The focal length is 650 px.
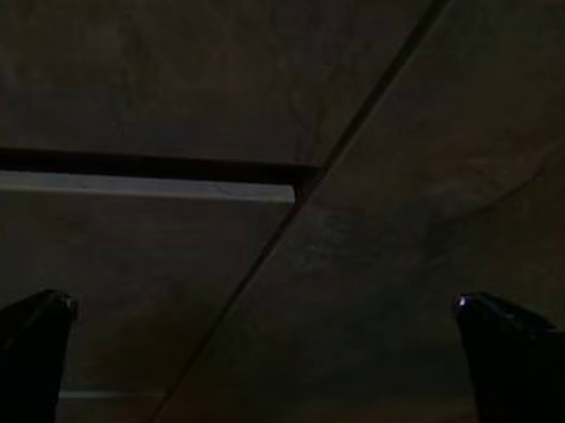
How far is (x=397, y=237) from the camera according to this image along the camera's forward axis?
0.823ft

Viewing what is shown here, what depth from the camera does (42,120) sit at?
161 mm

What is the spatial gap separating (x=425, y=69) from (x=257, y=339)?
20.8 cm

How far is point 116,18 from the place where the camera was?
13.7 centimetres

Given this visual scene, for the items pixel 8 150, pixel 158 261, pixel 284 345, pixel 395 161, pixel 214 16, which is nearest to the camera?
pixel 214 16

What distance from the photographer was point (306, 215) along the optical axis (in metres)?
0.226

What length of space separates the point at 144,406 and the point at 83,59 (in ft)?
1.165

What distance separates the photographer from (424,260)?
0.894ft

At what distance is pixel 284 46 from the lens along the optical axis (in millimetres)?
153

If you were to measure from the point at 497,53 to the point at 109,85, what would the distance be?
96 mm

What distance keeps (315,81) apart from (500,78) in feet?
0.161

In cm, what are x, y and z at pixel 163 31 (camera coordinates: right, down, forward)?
(-2.7, -4.0, 14.2)

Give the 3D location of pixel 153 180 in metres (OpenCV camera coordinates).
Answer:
(-0.041, -0.010, 0.201)

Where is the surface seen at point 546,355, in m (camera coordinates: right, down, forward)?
(0.034, 0.019, 0.085)

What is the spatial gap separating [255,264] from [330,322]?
3.32 inches

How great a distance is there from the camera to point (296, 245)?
24.5 cm

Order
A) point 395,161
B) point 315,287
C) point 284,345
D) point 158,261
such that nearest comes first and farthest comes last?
point 395,161
point 158,261
point 315,287
point 284,345

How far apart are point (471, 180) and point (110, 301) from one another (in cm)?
15.2

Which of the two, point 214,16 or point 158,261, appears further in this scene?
point 158,261

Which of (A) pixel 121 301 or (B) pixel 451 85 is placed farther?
(A) pixel 121 301

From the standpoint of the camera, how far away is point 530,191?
23.3cm

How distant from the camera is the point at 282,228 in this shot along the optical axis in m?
0.234
